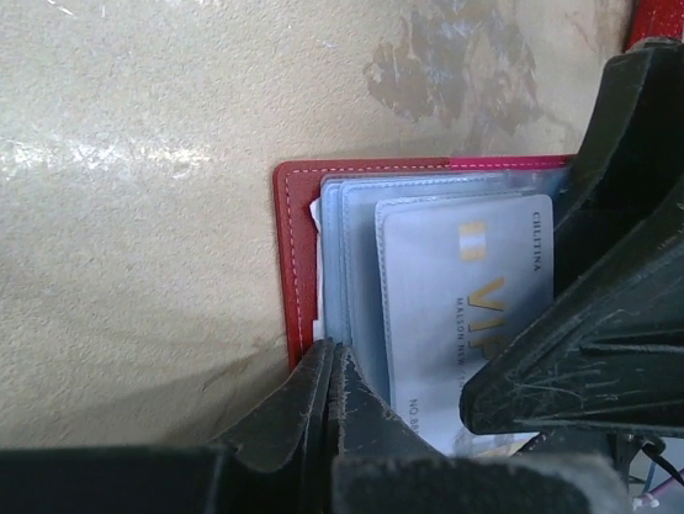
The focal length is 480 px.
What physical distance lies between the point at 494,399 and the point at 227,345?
7.2cm

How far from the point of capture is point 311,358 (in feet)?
0.420

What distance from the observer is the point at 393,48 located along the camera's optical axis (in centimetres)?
16.9

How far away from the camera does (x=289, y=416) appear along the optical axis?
0.089m

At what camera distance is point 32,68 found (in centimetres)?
9.8

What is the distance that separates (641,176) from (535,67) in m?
0.122

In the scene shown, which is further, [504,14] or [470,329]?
[504,14]

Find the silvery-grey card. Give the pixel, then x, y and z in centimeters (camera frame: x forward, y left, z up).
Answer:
(450,285), at (14.3, -3.3, -0.9)

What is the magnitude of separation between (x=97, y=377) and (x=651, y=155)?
0.536 feet

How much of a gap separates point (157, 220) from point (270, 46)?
0.191 feet

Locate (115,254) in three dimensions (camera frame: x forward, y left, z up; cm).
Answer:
(11.0, 5.1, 0.0)

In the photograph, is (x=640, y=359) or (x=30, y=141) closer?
(x=30, y=141)

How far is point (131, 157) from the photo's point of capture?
4.37 inches

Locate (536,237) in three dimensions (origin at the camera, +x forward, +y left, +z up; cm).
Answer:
(14.3, -5.9, 0.6)

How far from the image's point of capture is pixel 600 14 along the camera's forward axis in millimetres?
298

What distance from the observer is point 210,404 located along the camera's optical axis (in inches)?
5.02

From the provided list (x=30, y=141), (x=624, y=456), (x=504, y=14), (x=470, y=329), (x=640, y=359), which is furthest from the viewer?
(x=624, y=456)

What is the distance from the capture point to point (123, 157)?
11.0 cm
